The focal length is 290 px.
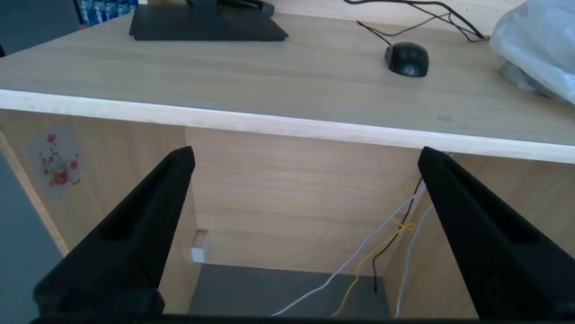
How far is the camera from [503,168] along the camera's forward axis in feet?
1.95

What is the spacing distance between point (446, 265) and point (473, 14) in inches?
23.81

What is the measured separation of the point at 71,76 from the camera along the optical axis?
10.57 inches

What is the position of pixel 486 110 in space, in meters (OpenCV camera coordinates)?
(0.208, -0.062, 0.303)

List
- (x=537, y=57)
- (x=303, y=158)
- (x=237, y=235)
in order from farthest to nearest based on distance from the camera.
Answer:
1. (x=237, y=235)
2. (x=303, y=158)
3. (x=537, y=57)

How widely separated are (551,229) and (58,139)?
0.78m

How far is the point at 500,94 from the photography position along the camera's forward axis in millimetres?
344

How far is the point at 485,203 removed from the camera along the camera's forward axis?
96 mm

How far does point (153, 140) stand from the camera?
593mm

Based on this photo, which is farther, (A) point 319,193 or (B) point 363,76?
(A) point 319,193

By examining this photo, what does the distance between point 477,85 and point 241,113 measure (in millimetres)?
310

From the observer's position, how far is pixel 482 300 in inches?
3.47

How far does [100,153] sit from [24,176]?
114 millimetres

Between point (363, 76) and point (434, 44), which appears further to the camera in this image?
point (434, 44)

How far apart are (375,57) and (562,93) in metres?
0.22

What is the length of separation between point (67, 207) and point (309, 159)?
56.5 centimetres

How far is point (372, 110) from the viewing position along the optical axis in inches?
10.72

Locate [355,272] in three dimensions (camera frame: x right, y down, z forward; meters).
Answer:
(0.256, 0.395, 1.109)

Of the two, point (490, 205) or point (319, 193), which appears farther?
point (319, 193)

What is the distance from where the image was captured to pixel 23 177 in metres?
0.35

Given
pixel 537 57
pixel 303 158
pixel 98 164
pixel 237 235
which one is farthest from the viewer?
pixel 237 235

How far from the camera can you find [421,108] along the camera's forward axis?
11.37 inches

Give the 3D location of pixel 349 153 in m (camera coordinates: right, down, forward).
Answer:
(0.171, -0.042, 0.810)
